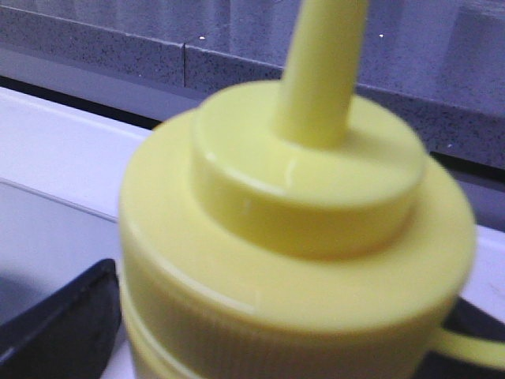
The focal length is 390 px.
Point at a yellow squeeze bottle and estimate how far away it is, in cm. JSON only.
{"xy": [298, 240], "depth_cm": 5.5}
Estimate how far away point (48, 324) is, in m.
0.08
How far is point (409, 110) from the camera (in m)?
0.29
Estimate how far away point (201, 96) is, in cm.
36.3
